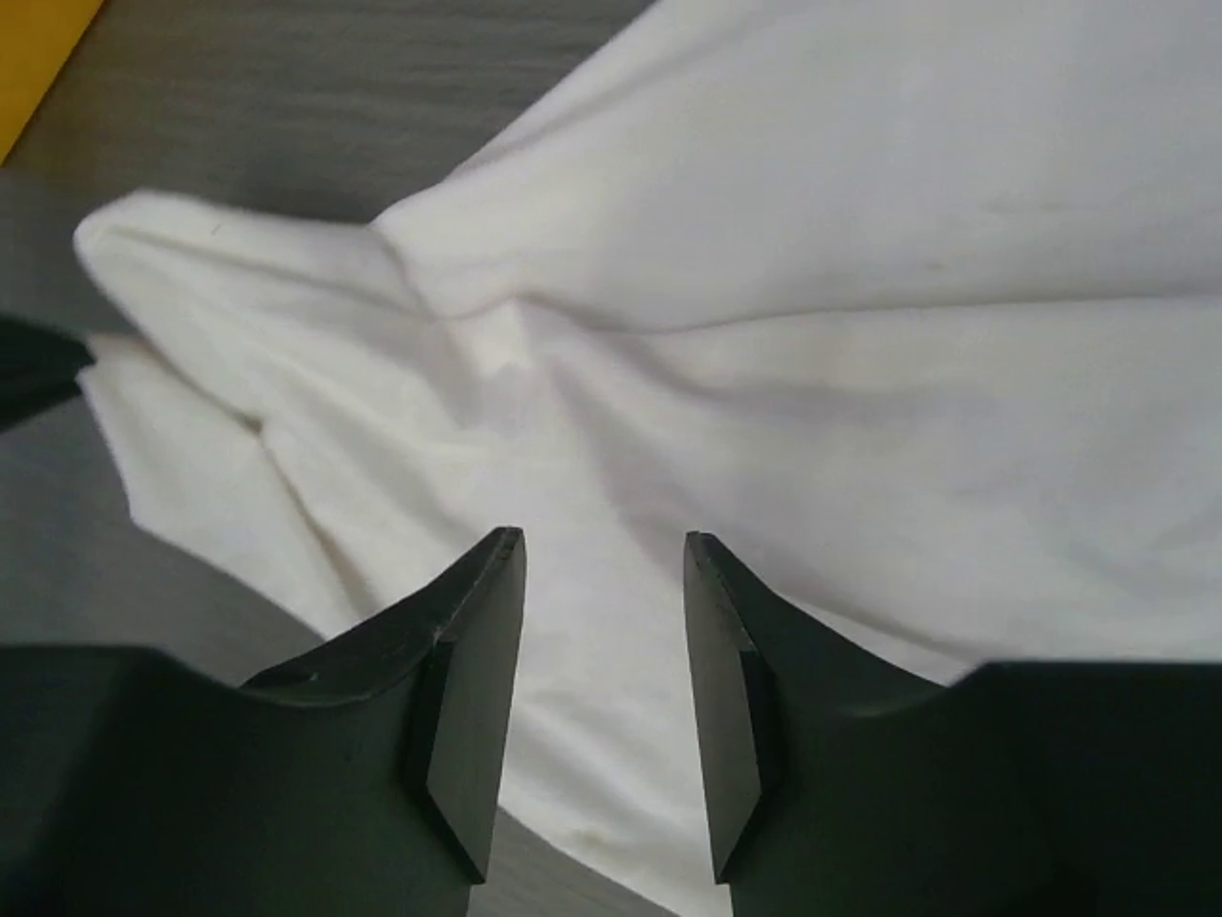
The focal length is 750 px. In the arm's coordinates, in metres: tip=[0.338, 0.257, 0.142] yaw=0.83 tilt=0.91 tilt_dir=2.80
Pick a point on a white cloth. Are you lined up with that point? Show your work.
White cloth: pixel (842, 287)
Where the gripper would land if lowered straight down: (765, 491)
Error right in the image ~ 0.025 m
Error up in the image ~ 0.068 m
Image right, in the arm's axes = (cos(yaw), sin(yaw)) = (cos(0.83), sin(0.83)) = (0.675, 0.738)
Image up, in the arm's axes = (-sin(yaw), cos(yaw)) = (-0.738, 0.675)
Move = error right * image right + error up * image up = 0.025 * (0.675, 0.738) + 0.068 * (-0.738, 0.675) = (-0.033, 0.064) m
Target = tip + move = (0.338, 0.257) + (-0.033, 0.064) = (0.305, 0.321) m
Distance to move = sqrt((-0.033)**2 + 0.064**2) = 0.072 m
Lined up (within 0.02 m)? 0.072 >= 0.02, so no
